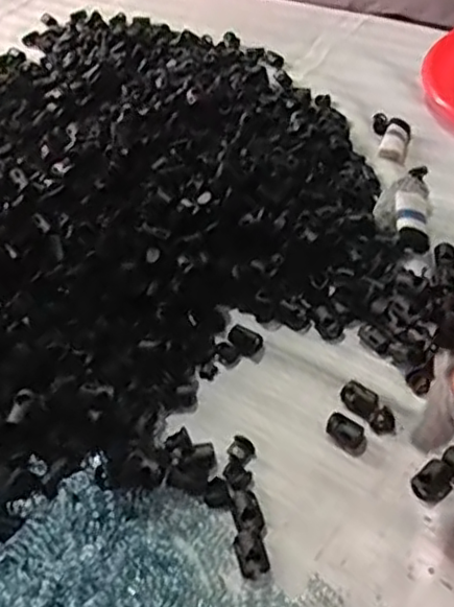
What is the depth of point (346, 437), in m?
0.36
